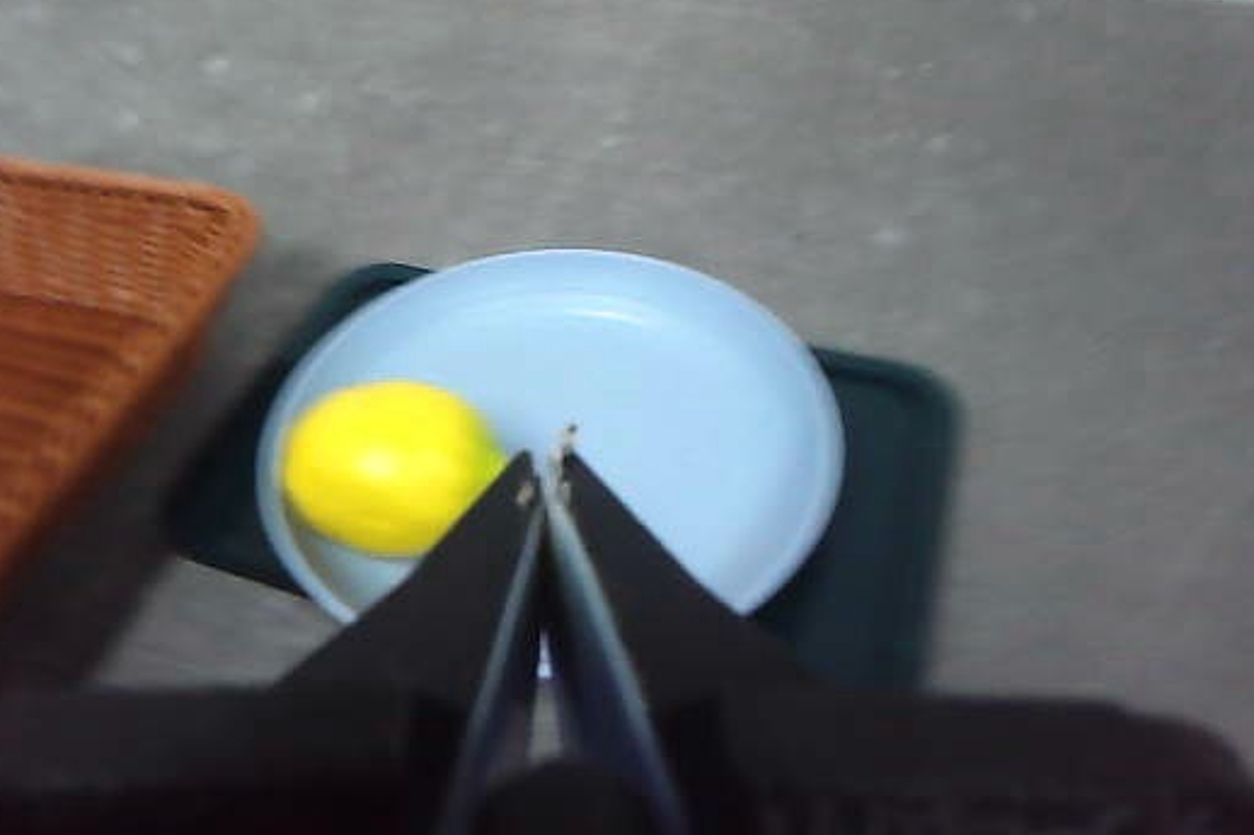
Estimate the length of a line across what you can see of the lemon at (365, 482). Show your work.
Real span ≈ 6.1 cm
Edge pixels: (321, 532), (448, 392)
Apparent span = √((448 - 321)² + (532 - 392)²) = 189 px
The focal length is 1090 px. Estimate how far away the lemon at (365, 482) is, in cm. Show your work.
Depth = focal length × real span / apparent span = 1090 × 6.1 / 189 = 35.2 cm
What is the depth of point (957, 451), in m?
0.405
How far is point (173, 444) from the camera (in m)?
0.432
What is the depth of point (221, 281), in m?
0.416
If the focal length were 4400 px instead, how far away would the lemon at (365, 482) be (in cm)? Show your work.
Depth = focal length × real span / apparent span = 4400 × 6.1 / 189 = 142.0 cm
